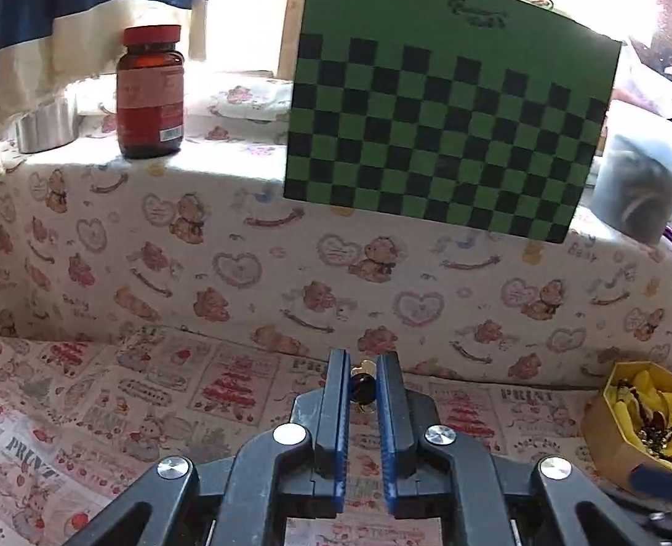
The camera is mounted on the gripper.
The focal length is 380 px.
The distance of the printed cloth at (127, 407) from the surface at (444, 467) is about 242 millimetres.
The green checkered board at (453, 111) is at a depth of 173 millimetres.
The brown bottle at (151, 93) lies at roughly 229 millimetres from the camera.
